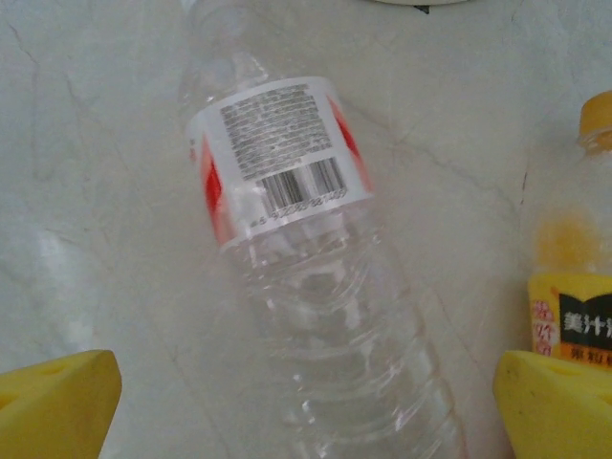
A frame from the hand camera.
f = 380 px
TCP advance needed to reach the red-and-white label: 5 centimetres.
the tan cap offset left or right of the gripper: Right by 12 centimetres.
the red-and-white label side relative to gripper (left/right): Left.
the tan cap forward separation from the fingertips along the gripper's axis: 10 centimetres.
